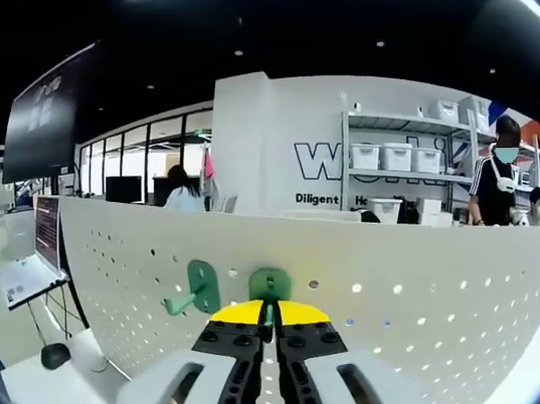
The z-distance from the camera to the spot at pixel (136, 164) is 152.5 in.
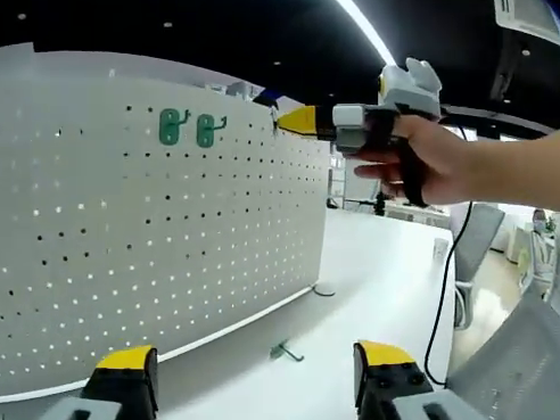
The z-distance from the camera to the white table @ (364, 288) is 22.4 in.
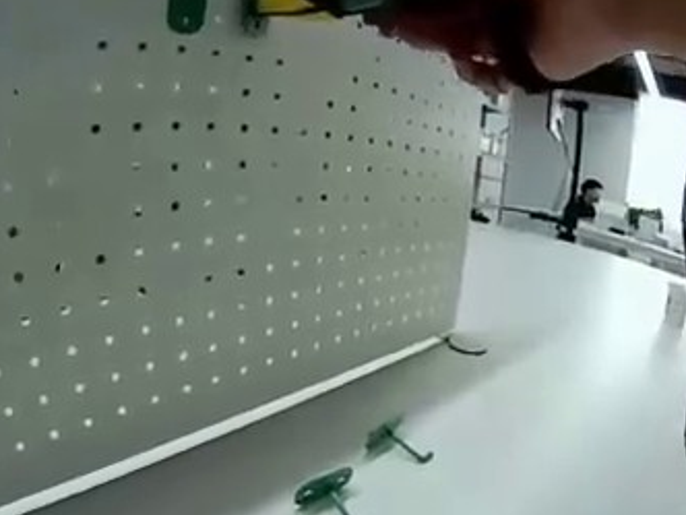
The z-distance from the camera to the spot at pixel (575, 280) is 39.8 in.
